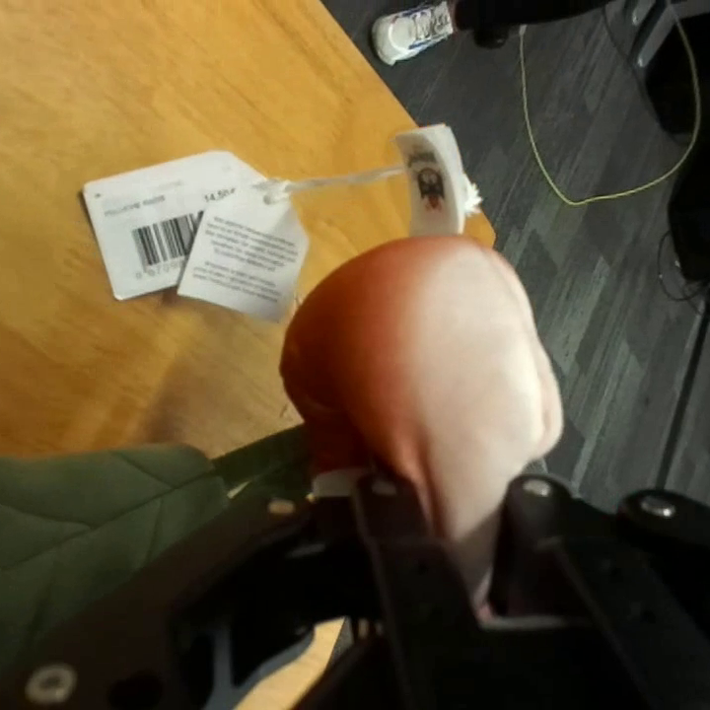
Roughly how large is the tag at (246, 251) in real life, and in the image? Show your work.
Actual span ≈ 3.8 cm
Edges: (231, 308), (264, 191)
Span in the image = √((264 - 231)² + (308 - 191)²) = 122 px
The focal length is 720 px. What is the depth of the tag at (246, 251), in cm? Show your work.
Distance from the camera = focal length · actual span / span in the image = 720 · 3.8 / 122 = 22.4 cm
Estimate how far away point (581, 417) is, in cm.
203.5
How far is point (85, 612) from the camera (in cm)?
9.6
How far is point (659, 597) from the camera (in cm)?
9.2
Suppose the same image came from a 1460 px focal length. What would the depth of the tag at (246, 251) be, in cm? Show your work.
Distance from the camera = focal length · actual span / span in the image = 1460 · 3.8 / 122 = 45.5 cm
